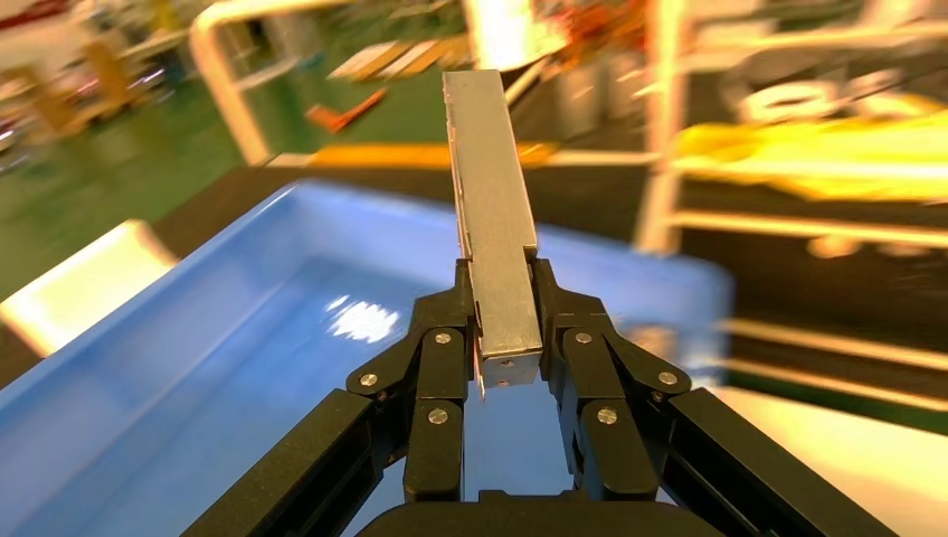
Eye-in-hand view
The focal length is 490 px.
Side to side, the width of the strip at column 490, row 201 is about 1.0 inches.
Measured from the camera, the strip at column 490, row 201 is 6.8 inches away.
